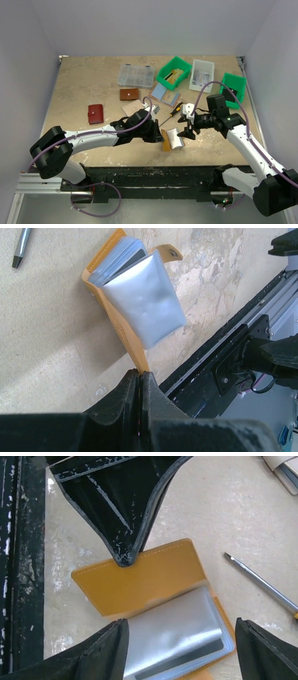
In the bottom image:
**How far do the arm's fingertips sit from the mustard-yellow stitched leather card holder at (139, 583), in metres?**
0.097 metres

